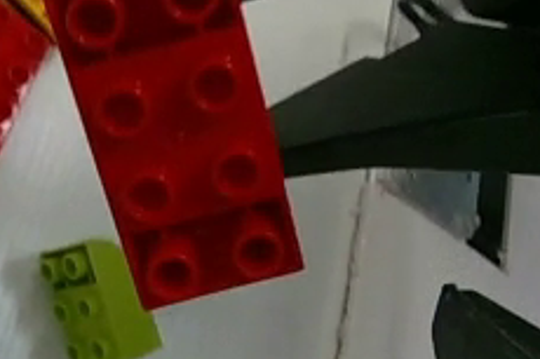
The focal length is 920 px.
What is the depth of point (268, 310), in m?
0.425
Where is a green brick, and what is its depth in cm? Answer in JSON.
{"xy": [97, 308], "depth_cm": 33.2}
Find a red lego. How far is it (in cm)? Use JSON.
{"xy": [153, 45], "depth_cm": 15.5}
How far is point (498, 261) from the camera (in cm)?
55.9
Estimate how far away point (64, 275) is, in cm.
33.9
